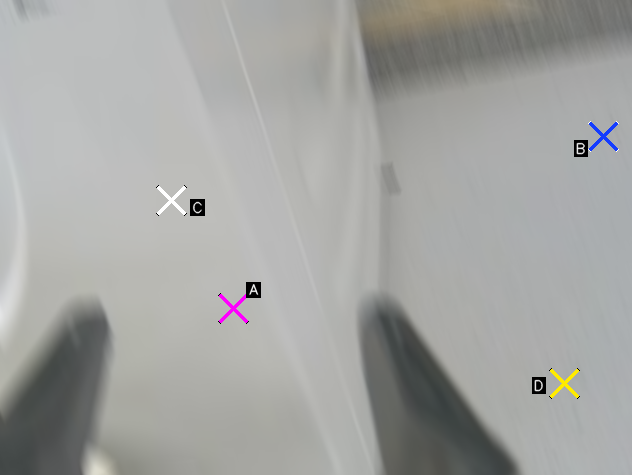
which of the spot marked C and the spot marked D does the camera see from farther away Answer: spot marked D
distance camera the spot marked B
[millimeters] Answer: 831
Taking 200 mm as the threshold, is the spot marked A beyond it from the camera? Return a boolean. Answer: True
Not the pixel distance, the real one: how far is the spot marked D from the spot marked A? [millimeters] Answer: 411
